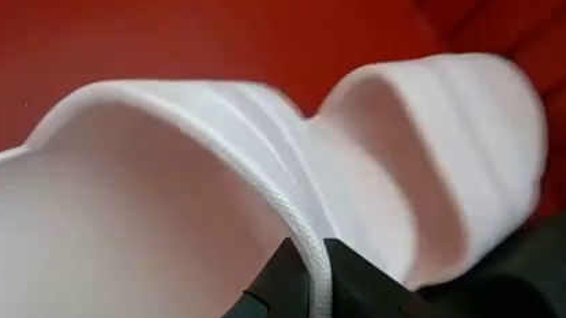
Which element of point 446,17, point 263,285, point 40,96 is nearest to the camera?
point 263,285

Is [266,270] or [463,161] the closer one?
[266,270]

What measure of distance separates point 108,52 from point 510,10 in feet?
0.67

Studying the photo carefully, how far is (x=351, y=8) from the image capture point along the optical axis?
25.9 centimetres

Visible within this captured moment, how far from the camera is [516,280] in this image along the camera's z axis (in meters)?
0.17

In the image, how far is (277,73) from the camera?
0.22 m

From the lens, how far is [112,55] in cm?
19.4

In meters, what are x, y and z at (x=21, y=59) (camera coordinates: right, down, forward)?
(-0.108, -0.041, 0.179)

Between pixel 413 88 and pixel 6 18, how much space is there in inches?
6.85

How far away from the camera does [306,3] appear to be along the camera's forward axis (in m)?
0.25

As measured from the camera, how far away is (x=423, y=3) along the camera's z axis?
274 mm

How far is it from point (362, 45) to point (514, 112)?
0.09 meters

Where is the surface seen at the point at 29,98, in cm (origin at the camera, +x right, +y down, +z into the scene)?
(-10.2, -2.4, 17.4)

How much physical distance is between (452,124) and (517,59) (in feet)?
0.28

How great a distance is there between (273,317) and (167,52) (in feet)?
0.55

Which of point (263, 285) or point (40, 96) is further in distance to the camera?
point (40, 96)

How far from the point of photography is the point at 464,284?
181 mm

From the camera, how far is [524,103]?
0.23m

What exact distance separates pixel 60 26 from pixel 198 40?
61 millimetres

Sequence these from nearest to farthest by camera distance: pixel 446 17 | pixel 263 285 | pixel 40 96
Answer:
pixel 263 285 → pixel 40 96 → pixel 446 17

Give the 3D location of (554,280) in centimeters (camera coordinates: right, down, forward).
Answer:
(11.0, 4.9, 17.9)

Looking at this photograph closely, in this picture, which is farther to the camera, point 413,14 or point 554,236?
point 413,14

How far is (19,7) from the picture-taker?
18.7cm
